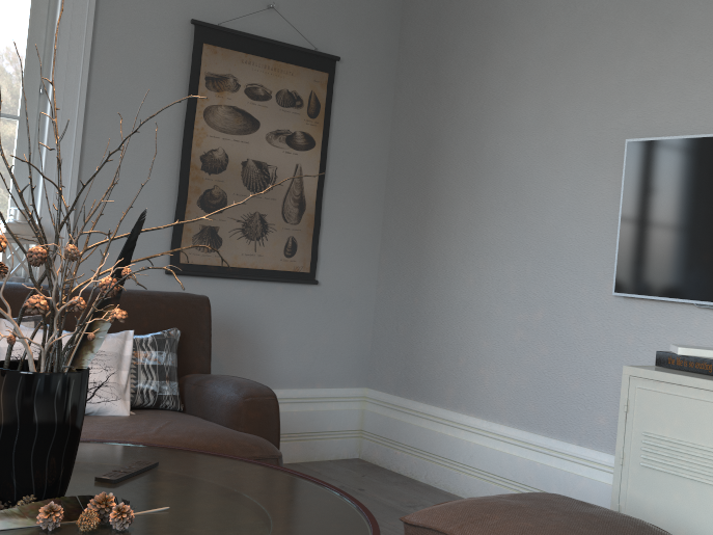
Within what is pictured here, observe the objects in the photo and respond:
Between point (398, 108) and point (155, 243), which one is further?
point (398, 108)

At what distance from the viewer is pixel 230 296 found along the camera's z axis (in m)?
4.35

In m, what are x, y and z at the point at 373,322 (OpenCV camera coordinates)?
(0.09, 0.29, 4.83)

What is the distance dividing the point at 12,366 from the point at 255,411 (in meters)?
1.36

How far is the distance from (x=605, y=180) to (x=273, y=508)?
2.22 metres

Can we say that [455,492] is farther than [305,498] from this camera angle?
Yes

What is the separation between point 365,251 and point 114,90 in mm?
1496

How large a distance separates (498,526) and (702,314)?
148cm

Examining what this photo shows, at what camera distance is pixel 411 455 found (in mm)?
4437

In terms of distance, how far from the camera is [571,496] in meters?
3.60

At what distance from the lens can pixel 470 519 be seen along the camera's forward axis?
218 centimetres

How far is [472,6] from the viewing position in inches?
171

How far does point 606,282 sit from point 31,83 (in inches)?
96.4

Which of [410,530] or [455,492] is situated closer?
[410,530]

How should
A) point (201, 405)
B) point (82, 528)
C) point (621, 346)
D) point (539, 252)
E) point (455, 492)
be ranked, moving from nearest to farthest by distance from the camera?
point (82, 528), point (201, 405), point (621, 346), point (539, 252), point (455, 492)

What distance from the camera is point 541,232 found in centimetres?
389

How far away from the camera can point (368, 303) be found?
4.80 meters

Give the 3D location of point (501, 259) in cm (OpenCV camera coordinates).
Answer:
(65, -4, 407)

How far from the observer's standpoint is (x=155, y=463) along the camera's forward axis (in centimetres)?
220

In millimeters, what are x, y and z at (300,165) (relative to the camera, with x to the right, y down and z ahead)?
(-269, -492, 4469)

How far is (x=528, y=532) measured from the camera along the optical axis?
2.07 metres

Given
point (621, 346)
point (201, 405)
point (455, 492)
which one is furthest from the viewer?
point (455, 492)

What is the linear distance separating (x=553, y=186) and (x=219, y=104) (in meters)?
1.55
